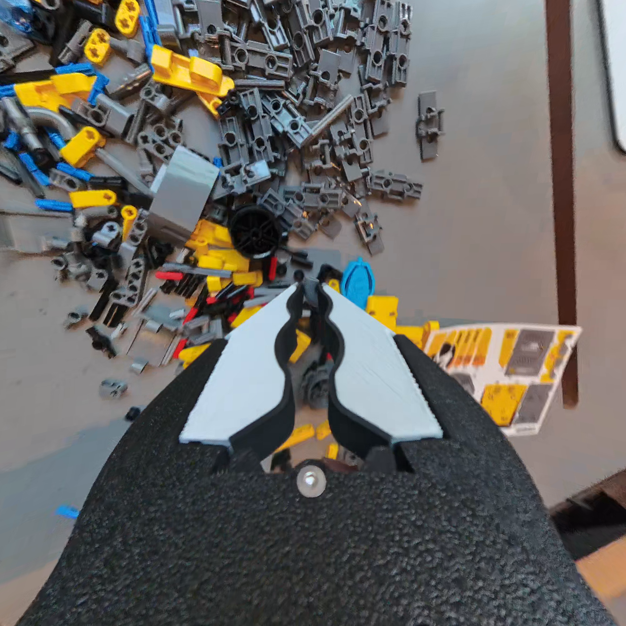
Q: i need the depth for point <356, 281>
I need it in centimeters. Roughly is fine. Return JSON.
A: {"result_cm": 19}
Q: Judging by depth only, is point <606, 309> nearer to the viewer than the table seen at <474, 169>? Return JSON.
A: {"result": false}
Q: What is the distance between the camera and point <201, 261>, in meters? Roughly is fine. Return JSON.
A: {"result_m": 0.17}
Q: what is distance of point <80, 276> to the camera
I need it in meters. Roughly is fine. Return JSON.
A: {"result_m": 0.16}
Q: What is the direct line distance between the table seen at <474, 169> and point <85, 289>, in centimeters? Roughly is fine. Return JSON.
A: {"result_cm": 28}
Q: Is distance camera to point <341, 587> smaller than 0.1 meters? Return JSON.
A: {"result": true}
